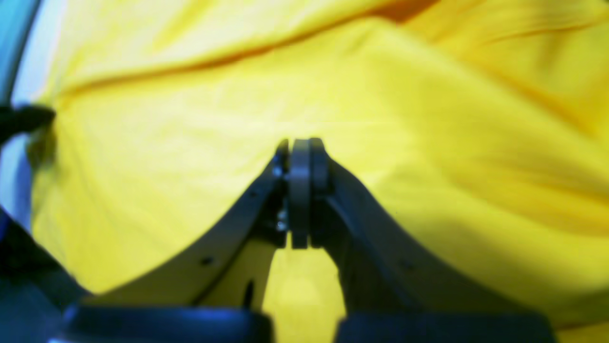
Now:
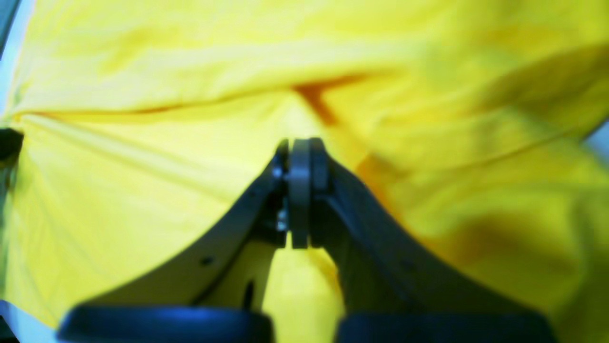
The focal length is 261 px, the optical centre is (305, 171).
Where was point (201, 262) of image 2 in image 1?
on the gripper
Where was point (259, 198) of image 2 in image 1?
on the gripper
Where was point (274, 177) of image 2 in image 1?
on the gripper
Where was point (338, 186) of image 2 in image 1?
on the gripper
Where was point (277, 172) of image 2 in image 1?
on the gripper
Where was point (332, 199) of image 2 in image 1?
on the gripper
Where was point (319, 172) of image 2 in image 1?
on the gripper
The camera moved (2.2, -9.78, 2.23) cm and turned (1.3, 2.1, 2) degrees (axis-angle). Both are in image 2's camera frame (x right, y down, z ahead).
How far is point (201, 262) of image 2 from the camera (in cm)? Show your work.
Same point in image 1: it moves with the camera, so can't triangulate
Depth by eye ~ 5.8 cm
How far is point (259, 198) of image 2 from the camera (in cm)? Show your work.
Same point in image 1: it moves with the camera, so can't triangulate
Depth by eye ~ 8.1 cm
